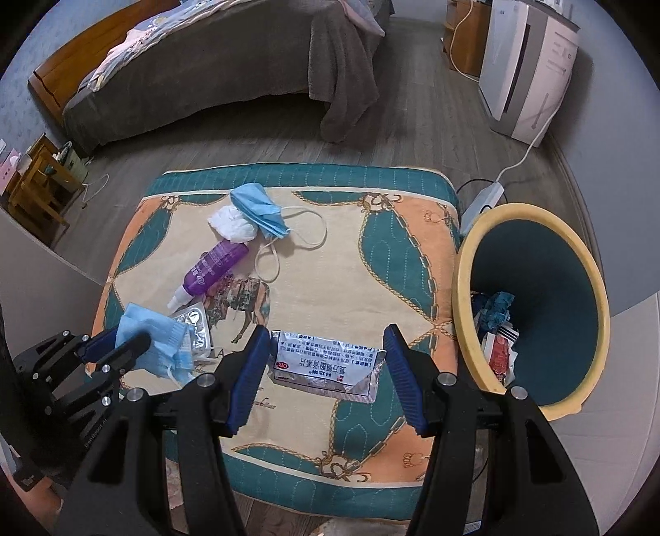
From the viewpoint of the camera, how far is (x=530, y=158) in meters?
0.631

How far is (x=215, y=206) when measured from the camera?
1.095ft

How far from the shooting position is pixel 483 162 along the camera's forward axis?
62.8 centimetres

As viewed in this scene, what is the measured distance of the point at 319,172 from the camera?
12.62 inches

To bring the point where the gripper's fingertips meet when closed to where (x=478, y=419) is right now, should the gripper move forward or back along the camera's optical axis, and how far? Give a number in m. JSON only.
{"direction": "back", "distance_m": 0.071}

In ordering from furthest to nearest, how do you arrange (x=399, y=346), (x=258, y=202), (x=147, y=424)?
1. (x=258, y=202)
2. (x=399, y=346)
3. (x=147, y=424)

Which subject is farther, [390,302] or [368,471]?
[390,302]

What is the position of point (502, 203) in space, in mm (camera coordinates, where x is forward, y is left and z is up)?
(554, -481, 182)

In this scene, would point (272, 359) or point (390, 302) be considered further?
point (390, 302)

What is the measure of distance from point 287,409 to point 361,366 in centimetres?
14.4

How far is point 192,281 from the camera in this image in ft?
0.865

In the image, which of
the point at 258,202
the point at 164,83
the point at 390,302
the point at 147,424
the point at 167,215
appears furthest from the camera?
the point at 164,83

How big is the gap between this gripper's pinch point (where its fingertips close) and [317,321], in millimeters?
125

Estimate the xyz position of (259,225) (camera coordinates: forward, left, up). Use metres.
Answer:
(0.289, 0.079, 0.052)

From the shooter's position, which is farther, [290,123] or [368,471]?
[290,123]

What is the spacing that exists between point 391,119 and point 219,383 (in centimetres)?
90.8

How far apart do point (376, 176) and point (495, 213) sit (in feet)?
0.513

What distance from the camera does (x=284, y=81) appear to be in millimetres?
574

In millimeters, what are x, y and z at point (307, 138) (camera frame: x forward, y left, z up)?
(729, 60, 419)

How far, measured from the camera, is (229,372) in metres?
0.078

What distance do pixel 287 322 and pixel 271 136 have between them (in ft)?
2.365

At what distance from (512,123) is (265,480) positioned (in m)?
1.144

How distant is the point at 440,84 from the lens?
86.7cm

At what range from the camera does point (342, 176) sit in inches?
12.29

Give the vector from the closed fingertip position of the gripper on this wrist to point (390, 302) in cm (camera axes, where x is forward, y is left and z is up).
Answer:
(11.7, -6.2, 0.5)

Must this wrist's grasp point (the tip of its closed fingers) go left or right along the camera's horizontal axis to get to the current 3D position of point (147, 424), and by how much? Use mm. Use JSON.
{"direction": "left", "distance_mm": 55}

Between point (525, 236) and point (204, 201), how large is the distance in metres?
0.461
